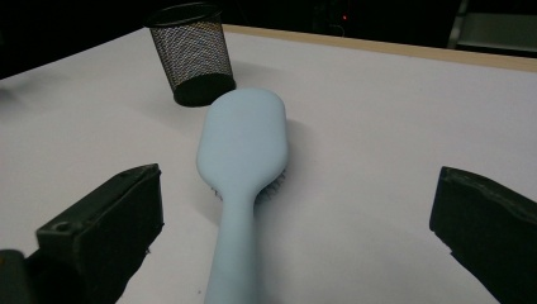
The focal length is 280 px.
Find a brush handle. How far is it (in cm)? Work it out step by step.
Pixel: (236, 224)
Opposite edges: (215, 250), (256, 250)
Size in pixels = 256 - 215 = 41 px
Actual size ≈ 2.4 cm
Depth = focal length × actual size / size in pixels = 280 × 2.4 / 41 = 16.4 cm
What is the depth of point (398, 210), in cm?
18.9
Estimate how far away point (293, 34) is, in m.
0.537
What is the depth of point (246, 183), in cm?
18.9
